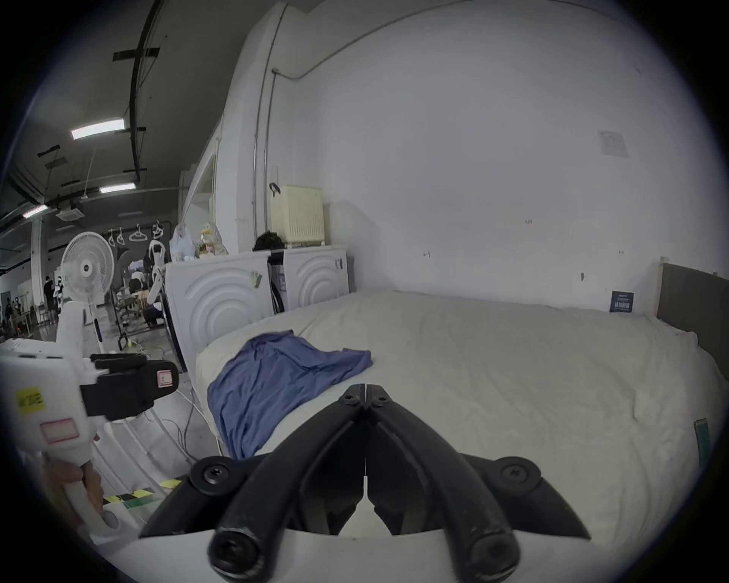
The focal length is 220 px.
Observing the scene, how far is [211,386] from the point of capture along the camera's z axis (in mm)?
494

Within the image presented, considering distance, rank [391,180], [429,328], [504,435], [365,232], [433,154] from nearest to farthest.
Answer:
[504,435] < [429,328] < [433,154] < [391,180] < [365,232]

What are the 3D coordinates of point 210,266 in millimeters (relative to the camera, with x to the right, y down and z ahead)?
(-734, -119, 854)

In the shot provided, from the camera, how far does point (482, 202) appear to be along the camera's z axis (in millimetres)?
1069

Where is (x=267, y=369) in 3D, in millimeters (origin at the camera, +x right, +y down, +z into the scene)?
(-267, 216, 535)

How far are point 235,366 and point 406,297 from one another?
951 millimetres

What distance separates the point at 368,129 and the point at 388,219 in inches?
32.06

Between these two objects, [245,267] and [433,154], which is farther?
[433,154]

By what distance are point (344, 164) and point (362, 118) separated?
1.463 ft

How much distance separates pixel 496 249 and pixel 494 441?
1092 mm

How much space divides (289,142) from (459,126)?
1851mm

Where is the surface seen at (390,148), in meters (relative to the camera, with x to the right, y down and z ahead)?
(0.191, -1.060, 1.362)

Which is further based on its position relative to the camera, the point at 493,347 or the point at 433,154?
the point at 433,154

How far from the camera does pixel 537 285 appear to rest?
3.103ft

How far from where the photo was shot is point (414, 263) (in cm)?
142.7

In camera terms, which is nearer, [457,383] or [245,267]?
[457,383]

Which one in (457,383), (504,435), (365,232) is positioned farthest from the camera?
(365,232)

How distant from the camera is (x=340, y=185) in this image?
172.0 centimetres

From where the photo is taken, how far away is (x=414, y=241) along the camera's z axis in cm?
140.1

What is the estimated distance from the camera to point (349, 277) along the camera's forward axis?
5.999 ft

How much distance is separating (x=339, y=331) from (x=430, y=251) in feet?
2.819

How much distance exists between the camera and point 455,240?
4.008 ft

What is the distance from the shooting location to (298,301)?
1291 mm
